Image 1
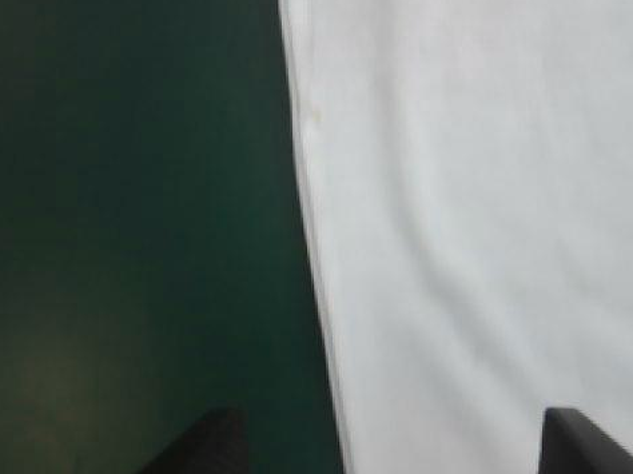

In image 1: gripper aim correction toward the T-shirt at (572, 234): Right 2.5 inches, then up 0.2 inches.
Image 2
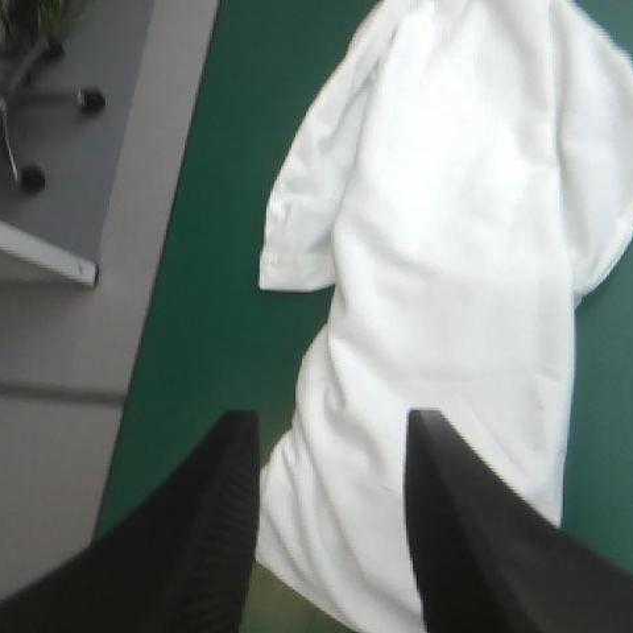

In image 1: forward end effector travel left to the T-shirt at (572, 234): 4.8 inches.
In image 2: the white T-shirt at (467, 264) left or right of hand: Right.
